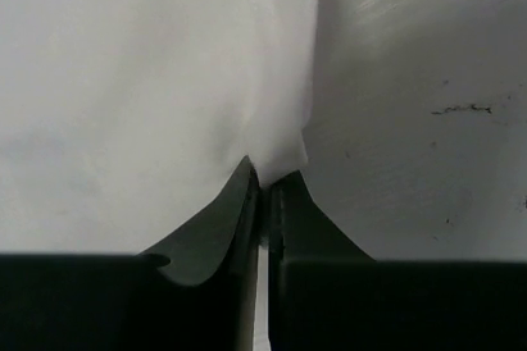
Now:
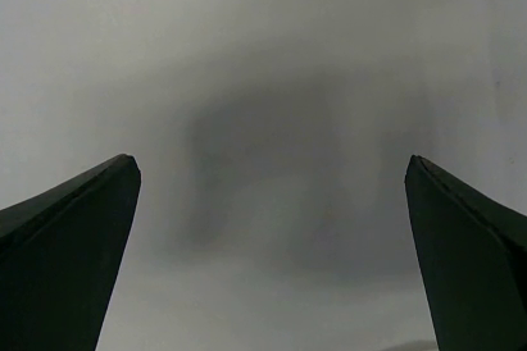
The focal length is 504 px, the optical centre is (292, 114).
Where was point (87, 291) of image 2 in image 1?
on the gripper
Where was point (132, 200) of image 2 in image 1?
on the gripper
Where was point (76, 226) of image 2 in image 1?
on the gripper
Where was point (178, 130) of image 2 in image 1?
out of view
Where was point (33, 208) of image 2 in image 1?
on the gripper
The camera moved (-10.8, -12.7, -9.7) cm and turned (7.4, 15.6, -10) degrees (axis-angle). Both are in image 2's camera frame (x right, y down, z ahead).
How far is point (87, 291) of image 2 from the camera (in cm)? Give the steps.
Same point in image 1: it moves with the camera, so can't triangulate
Estimated depth: about 11.4 cm
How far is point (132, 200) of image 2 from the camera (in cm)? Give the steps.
Same point in image 1: it moves with the camera, so can't triangulate
Estimated depth: about 14.6 cm
